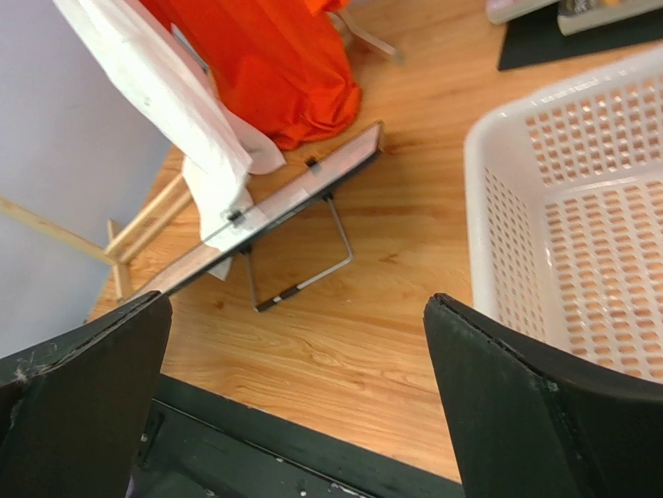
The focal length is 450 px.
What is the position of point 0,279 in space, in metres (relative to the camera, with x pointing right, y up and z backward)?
(-0.606, -0.056, -0.761)

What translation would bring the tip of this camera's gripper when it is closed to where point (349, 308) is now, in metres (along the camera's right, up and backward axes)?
(0.032, -0.053, -0.372)

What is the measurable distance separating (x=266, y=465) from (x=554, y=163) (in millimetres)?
424

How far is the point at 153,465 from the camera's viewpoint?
563 mm

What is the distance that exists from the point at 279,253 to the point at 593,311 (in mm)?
376

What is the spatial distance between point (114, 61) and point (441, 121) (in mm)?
392

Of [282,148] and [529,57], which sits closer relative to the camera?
[529,57]

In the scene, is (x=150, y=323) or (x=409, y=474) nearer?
(x=150, y=323)

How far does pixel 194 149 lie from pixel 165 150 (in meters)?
0.581

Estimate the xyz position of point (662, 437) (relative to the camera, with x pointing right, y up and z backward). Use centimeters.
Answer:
(3.9, -2.2, -5.6)

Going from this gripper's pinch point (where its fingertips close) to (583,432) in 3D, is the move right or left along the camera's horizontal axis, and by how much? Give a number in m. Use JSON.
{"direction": "right", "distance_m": 0.050}

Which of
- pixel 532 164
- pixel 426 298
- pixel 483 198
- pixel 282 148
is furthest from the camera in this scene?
pixel 282 148

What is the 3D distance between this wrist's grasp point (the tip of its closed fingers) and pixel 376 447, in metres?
0.340

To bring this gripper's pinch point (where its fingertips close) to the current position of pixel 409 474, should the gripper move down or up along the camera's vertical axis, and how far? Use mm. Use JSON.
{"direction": "down", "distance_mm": 187}

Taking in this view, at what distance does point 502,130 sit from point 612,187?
11.7 centimetres

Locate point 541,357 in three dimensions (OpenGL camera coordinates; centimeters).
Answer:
(4.1, -2.1, -9.0)

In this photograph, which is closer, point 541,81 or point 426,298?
point 426,298

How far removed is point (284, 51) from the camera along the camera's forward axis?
0.660 m

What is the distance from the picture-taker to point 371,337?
48.8cm

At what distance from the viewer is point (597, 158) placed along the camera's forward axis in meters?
0.417

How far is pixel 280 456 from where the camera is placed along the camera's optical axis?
1.571 ft

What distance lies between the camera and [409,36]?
690 mm

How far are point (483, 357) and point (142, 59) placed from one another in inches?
18.15

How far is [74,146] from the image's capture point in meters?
0.853

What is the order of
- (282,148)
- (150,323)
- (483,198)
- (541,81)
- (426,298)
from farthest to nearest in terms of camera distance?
(282,148), (541,81), (426,298), (483,198), (150,323)

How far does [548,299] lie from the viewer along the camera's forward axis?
40.5 centimetres

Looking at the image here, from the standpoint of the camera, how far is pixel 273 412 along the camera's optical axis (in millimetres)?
509
